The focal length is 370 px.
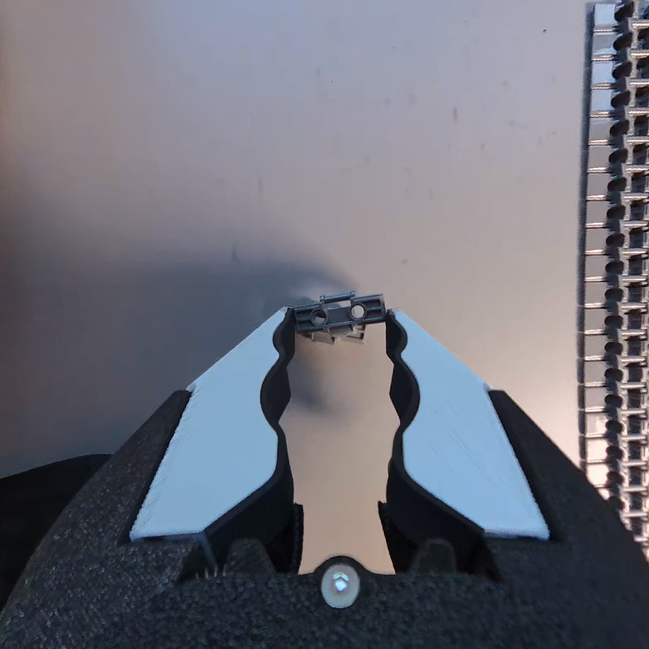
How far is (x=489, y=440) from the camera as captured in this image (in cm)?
7.6

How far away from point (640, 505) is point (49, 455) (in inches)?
11.07

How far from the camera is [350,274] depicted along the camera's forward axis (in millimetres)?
172

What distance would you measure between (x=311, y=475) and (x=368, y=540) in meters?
0.042

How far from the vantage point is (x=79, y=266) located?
17.9 cm

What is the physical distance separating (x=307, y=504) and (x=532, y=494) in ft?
0.425

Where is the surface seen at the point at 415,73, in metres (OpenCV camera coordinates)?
(0.042, -0.111, 0.171)

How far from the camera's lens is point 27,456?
0.588ft

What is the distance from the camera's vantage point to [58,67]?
0.590ft

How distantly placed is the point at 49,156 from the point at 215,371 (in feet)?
0.496

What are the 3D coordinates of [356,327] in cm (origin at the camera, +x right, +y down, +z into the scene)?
(1.4, 0.2, 15.4)

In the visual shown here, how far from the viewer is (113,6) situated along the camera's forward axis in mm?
178

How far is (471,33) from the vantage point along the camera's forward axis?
0.554ft

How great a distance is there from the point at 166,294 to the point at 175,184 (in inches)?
1.97

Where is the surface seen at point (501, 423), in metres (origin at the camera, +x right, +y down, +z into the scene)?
(0.041, 0.023, 0.080)

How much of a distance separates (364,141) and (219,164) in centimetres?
6.7

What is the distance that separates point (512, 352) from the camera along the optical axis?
166mm

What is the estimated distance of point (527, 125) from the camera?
167mm
